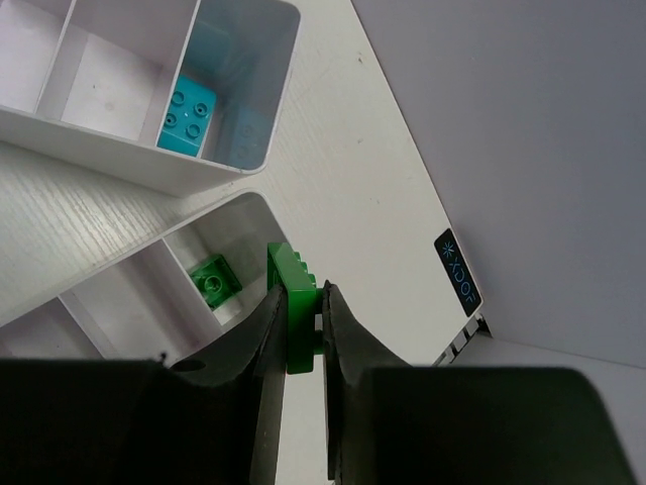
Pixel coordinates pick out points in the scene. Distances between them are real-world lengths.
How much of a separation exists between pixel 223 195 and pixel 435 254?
0.823 feet

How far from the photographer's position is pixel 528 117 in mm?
331

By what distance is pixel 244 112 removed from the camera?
0.243 meters

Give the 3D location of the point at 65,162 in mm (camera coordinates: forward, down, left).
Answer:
(260, -57, 172)

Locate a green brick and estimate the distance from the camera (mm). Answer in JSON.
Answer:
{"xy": [293, 303], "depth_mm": 128}

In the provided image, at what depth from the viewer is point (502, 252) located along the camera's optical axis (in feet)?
1.426

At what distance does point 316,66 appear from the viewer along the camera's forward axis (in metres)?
0.365

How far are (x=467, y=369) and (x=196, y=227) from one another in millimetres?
286

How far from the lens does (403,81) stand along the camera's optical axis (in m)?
0.399

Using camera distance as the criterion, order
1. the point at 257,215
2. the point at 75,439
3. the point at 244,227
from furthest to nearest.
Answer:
the point at 244,227
the point at 257,215
the point at 75,439

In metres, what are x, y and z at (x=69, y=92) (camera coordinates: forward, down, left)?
(0.256, -0.102, 0.167)

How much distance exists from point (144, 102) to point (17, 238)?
12.4cm

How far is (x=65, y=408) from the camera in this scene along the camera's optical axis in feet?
0.104

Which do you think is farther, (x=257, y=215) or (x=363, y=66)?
(x=363, y=66)

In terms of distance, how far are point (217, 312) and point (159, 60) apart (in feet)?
0.626

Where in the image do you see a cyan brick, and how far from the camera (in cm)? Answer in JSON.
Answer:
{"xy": [188, 113], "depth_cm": 26.2}

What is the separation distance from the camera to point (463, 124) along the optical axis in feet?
1.243

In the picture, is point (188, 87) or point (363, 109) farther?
point (363, 109)

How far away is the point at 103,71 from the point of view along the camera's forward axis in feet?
0.885
